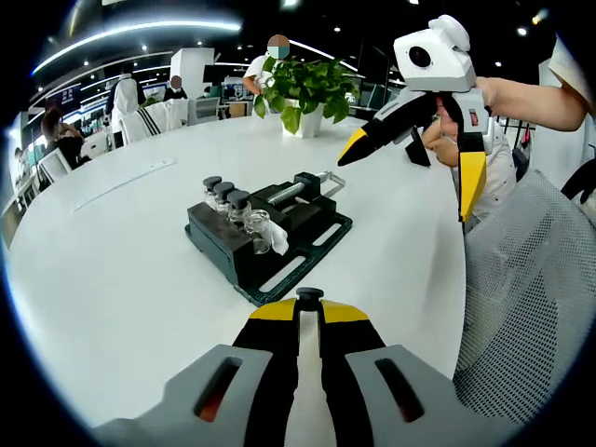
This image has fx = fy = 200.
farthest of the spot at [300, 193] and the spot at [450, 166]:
the spot at [450, 166]
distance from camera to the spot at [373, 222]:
25.4 centimeters
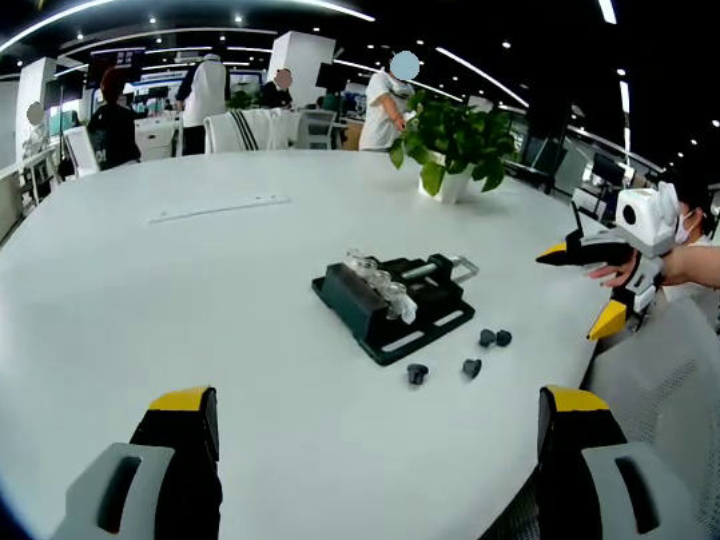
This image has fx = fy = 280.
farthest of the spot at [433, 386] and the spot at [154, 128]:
the spot at [154, 128]
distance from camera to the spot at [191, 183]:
59.4 centimeters
